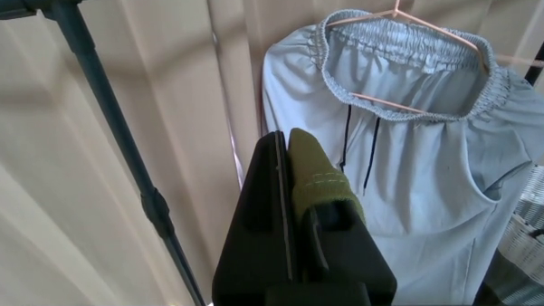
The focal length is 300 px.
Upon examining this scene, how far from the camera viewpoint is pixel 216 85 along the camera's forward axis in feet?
1.558

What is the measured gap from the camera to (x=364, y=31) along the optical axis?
1.304ft

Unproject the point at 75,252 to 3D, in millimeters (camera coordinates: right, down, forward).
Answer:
(-409, 207, 589)

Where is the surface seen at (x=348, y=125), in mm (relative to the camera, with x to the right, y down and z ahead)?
(120, -44, 466)

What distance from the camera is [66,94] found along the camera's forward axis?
0.415 m

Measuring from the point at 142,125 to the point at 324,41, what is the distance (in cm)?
32.0

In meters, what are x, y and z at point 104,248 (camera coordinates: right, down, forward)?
(-0.380, 0.216, 0.644)

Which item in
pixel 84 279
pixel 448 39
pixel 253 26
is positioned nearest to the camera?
pixel 448 39

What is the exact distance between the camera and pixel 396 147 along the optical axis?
444 mm

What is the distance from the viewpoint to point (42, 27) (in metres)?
0.348

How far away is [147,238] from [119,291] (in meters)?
0.225

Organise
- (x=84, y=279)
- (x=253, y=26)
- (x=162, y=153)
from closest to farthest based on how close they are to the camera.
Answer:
1. (x=253, y=26)
2. (x=162, y=153)
3. (x=84, y=279)

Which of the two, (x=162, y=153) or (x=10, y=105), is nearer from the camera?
(x=10, y=105)

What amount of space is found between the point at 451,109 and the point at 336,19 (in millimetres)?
194

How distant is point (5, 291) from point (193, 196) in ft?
1.493

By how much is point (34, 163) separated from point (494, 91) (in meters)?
0.643

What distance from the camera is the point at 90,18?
362 millimetres

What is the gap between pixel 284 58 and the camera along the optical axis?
475 mm

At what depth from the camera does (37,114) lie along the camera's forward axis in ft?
1.368

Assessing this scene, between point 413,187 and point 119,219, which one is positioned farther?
point 119,219

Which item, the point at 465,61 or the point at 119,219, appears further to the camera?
the point at 119,219

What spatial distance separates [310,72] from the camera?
1.488ft

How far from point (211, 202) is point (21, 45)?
0.439m
